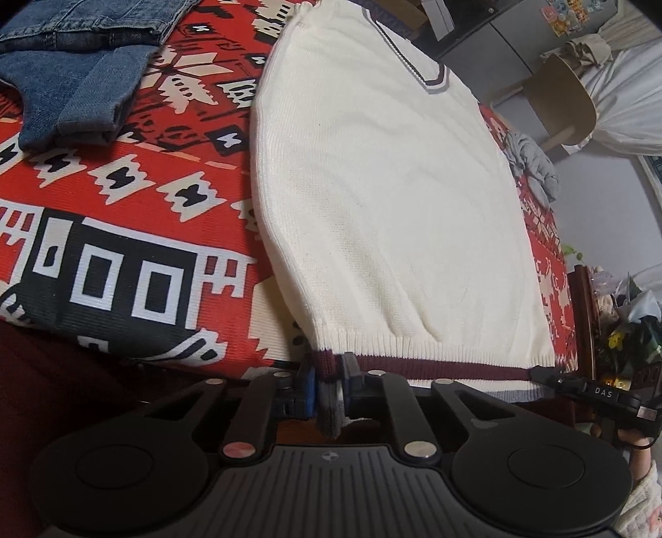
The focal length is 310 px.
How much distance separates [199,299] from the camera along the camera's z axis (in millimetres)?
146

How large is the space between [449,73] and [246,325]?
0.590 metres

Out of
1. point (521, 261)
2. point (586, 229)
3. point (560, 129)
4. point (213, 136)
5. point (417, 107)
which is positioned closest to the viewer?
point (213, 136)

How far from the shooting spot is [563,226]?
1166mm

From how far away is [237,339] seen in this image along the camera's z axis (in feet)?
0.496

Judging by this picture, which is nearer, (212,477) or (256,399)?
(212,477)

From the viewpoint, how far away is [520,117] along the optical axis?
138.3 centimetres

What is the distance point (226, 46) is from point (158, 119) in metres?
0.113

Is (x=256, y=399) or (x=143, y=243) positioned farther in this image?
(x=143, y=243)

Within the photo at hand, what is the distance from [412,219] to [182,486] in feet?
0.771

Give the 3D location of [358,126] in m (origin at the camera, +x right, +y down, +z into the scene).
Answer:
(0.023, -0.137, 0.234)

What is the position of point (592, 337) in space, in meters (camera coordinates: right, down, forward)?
(0.819, 0.152, 0.699)

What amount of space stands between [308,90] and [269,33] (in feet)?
0.354

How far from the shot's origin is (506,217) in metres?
0.362

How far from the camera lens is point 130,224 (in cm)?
13.3

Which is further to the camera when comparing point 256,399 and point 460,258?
point 460,258

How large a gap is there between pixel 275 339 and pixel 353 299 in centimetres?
5.5

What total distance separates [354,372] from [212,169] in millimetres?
140

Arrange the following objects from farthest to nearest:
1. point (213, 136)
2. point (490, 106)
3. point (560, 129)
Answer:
point (490, 106) > point (560, 129) > point (213, 136)

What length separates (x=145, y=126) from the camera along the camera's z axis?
0.144 m

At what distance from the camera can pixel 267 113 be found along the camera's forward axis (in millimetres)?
184

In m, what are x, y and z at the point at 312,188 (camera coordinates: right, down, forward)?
(-0.012, -0.065, 0.191)

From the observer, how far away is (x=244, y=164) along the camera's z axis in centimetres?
17.8
